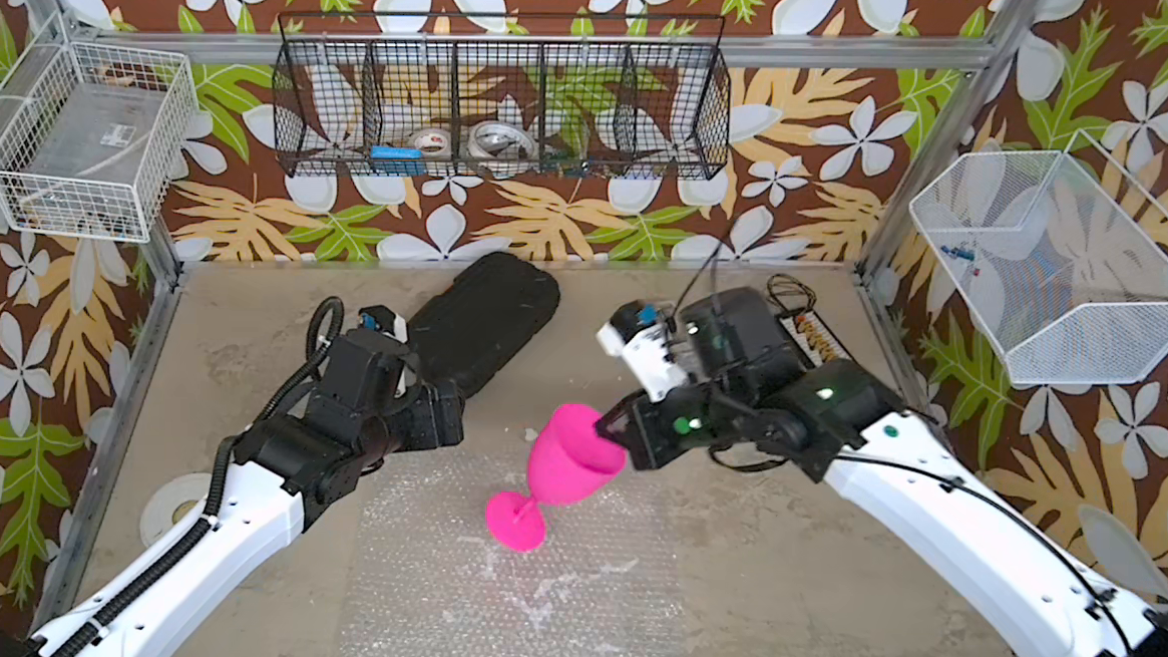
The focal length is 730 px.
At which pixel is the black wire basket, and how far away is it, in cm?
(508, 96), 101.4 cm
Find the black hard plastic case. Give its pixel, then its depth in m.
(494, 301), 1.103 m
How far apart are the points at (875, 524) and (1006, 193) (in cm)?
69.0
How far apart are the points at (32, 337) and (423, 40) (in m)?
0.610
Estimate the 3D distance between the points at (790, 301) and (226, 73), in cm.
90.2
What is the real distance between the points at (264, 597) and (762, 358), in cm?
65.3
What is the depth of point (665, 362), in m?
0.669
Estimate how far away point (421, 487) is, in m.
0.972
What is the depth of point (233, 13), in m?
0.932
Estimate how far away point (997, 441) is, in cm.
97.5
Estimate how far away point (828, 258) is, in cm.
127.5
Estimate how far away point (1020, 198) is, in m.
0.926
